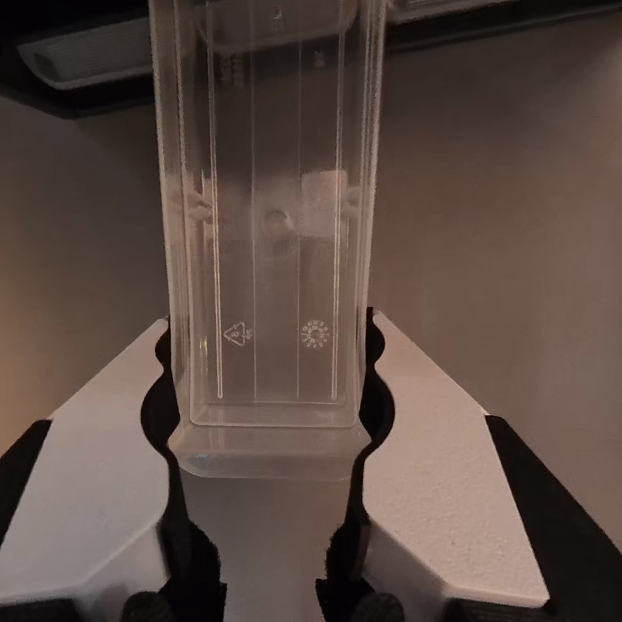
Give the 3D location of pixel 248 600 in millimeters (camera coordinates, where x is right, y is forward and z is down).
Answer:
(-41, 275, 190)

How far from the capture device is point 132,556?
0.06 meters

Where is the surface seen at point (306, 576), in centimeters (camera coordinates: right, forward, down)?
(-0.3, 27.3, 17.0)

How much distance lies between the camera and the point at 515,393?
0.25 m

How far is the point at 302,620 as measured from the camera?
28.1 centimetres

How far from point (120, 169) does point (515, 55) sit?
0.18m

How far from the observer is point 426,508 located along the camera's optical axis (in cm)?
7.2

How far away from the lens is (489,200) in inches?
9.08

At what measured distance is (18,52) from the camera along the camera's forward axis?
0.507ft

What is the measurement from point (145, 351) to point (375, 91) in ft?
0.31

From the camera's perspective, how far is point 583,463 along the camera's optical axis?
26.3 centimetres

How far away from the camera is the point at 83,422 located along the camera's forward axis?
8.6 centimetres

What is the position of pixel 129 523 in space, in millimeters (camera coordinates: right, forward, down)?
(-28, 66, 33)

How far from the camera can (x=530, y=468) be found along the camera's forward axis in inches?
3.20
